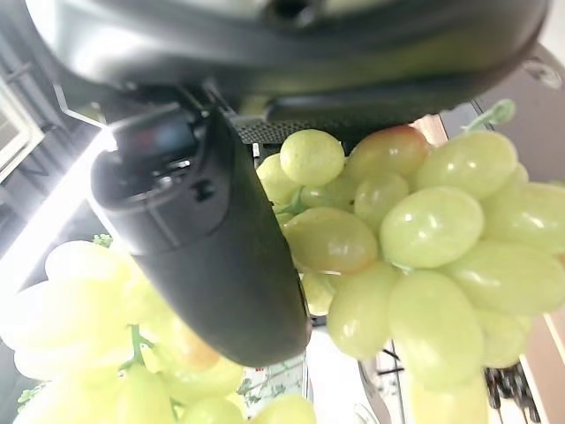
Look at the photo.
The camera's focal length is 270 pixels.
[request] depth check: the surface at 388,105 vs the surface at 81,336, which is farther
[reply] surface at 81,336
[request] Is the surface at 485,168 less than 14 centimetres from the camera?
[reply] Yes
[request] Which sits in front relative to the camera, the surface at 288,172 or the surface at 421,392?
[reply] surface at 421,392
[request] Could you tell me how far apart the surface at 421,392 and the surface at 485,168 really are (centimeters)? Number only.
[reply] 6.7
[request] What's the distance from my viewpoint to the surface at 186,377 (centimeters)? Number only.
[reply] 8.8
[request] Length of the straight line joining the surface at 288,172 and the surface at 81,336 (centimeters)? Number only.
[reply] 8.5
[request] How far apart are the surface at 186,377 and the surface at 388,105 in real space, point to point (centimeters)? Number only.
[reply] 10.1
